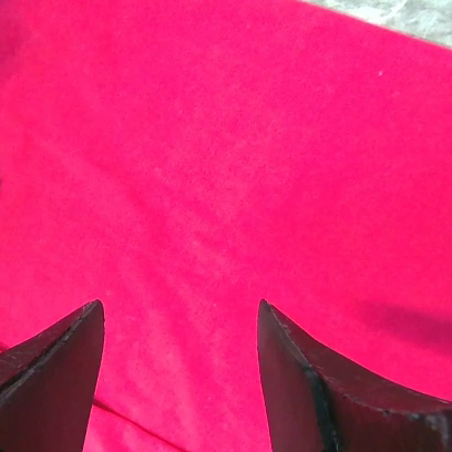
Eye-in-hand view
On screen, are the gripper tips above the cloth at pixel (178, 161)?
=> no
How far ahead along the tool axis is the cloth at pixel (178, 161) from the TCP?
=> 10.1 centimetres
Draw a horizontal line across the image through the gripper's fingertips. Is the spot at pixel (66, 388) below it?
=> yes
